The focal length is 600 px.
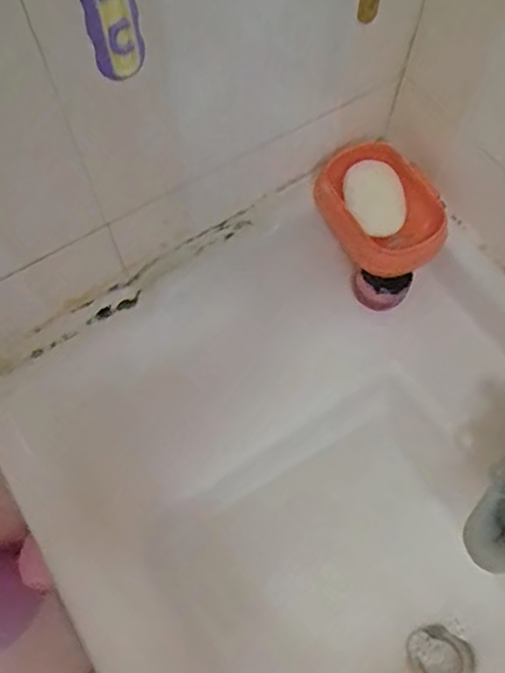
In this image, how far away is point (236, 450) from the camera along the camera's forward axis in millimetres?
559

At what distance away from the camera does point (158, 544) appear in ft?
1.719

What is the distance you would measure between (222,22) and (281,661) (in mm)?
522

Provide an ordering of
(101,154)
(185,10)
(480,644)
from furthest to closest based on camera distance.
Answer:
(480,644)
(101,154)
(185,10)

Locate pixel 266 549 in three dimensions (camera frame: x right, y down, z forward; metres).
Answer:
(0.012, 0.198, 0.564)

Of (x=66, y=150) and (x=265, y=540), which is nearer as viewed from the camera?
(x=66, y=150)

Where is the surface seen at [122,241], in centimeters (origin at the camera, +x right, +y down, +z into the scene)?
(-11.0, -8.1, 49.8)

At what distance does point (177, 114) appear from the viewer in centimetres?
42.5

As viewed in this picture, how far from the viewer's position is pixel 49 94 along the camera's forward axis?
0.342 metres

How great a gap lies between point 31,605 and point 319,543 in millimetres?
706

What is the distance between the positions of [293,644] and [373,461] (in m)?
0.180

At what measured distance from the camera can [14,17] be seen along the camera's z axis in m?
0.294

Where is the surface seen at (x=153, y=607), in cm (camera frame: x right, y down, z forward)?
(-8.6, 23.3, 51.7)

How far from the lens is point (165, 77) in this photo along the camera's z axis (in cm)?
39.1

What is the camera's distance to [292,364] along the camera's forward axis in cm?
57.5

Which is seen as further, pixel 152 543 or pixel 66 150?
pixel 152 543

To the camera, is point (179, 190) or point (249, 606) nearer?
point (179, 190)

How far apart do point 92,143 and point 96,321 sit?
0.661 ft

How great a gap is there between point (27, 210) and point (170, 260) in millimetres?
162

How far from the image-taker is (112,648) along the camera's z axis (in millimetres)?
490

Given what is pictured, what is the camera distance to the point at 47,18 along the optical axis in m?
0.306

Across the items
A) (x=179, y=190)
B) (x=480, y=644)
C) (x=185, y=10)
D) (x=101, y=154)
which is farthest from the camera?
(x=480, y=644)

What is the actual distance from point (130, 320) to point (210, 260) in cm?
9.4
